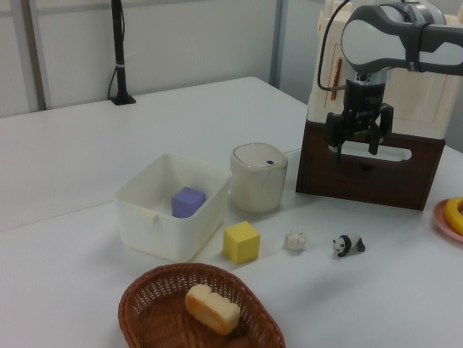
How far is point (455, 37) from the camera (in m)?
0.683
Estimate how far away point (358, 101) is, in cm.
96.7
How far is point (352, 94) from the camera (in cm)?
96.7
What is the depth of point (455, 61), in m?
0.691
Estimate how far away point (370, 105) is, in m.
0.968
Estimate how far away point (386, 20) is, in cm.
76.3
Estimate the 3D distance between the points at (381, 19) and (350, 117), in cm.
25.2
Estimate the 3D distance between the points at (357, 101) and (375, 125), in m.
0.082
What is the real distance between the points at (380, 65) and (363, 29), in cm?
5.9
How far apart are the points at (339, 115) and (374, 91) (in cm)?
7.9
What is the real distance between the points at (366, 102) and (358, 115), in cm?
4.1
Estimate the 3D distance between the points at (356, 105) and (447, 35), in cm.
29.3
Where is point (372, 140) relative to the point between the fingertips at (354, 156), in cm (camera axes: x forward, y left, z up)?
0.6, -3.8, 3.2
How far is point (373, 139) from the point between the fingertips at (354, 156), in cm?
5.3
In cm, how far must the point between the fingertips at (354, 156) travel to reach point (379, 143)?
5.6
